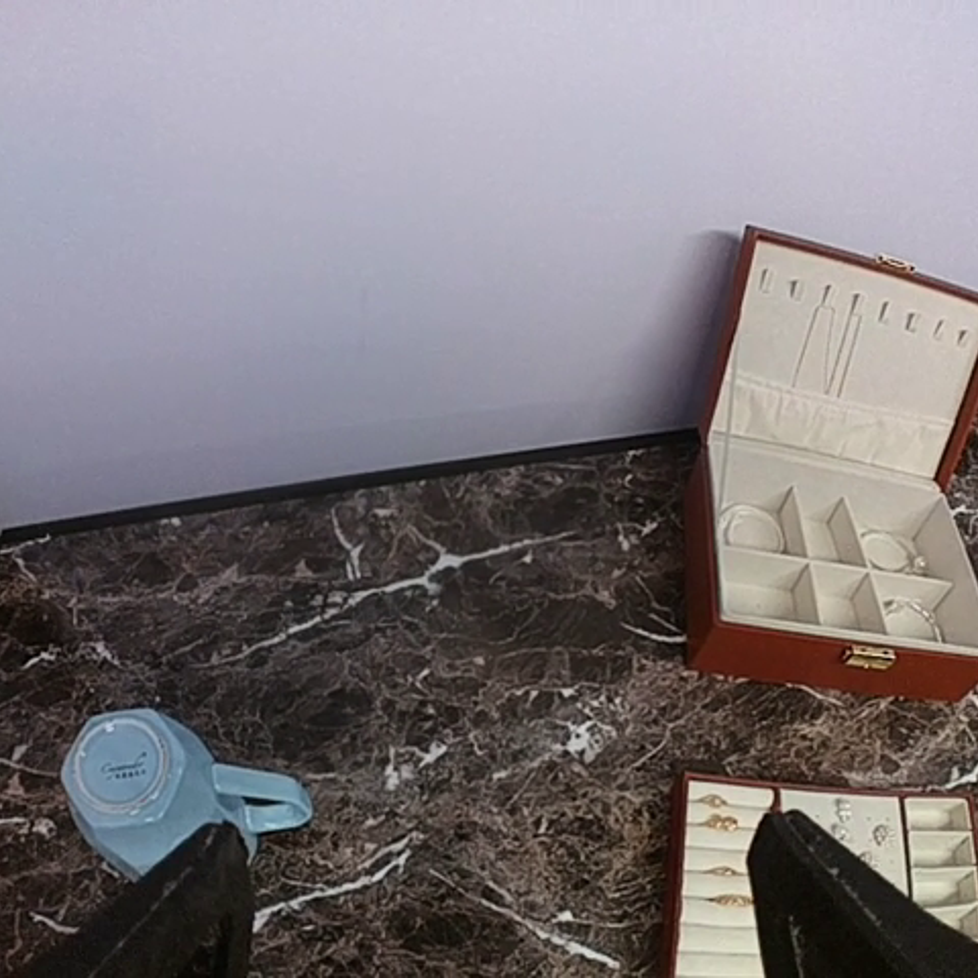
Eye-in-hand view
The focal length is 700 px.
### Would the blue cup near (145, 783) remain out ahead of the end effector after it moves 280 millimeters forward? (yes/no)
No.

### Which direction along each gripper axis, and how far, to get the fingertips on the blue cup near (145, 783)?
151 millimeters left, 133 millimeters down and 122 millimeters forward.

